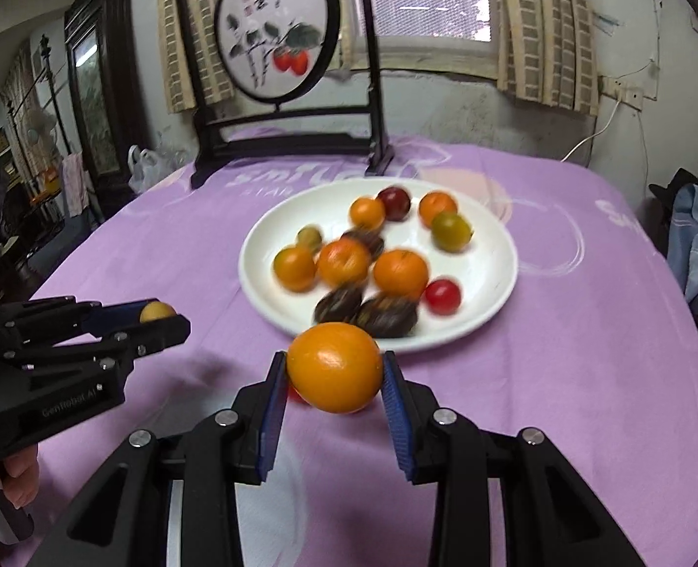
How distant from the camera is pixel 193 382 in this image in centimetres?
20.4

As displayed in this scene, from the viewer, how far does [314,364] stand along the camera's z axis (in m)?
0.106

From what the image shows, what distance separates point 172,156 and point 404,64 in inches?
45.88

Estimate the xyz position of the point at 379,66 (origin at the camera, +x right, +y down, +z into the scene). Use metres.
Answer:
(0.046, -0.311, 0.350)

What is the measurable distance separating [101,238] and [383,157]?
490 mm

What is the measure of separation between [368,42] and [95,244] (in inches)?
20.83

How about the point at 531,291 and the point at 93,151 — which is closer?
the point at 531,291

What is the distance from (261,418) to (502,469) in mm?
69

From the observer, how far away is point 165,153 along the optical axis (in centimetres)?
126.5

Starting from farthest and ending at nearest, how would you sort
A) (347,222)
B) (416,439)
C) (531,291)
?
1. (347,222)
2. (531,291)
3. (416,439)

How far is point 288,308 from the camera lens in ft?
0.805

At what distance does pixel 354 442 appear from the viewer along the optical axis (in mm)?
170

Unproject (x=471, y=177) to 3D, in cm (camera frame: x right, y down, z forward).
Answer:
(17.5, -15.1, 38.6)

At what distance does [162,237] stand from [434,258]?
1.171 feet

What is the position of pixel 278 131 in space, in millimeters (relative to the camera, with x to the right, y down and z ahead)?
(-163, -360, 636)

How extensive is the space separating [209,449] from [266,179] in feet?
1.509

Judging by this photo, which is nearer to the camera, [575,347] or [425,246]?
[575,347]

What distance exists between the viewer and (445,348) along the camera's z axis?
215 millimetres

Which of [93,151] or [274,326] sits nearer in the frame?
[274,326]

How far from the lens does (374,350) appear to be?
4.51 inches

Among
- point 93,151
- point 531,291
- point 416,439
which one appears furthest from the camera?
point 93,151

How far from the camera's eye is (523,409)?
166 mm

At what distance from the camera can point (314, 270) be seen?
0.821ft
